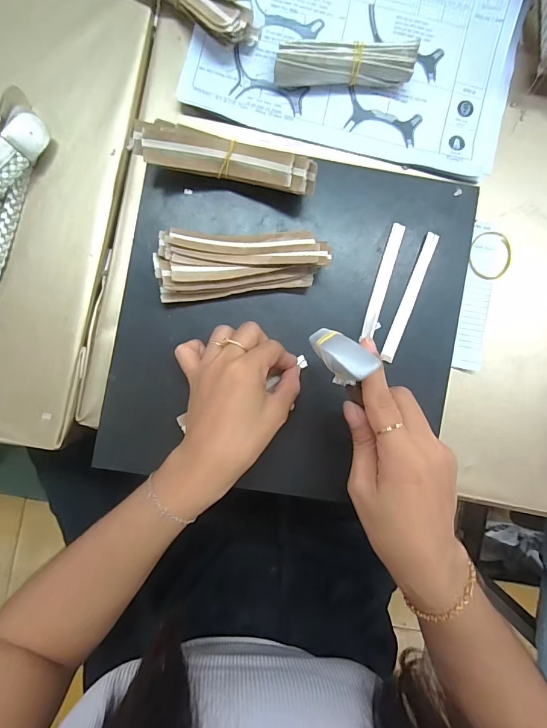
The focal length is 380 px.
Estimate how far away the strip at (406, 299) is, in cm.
34.0
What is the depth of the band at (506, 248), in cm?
36.7
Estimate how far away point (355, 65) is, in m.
0.330
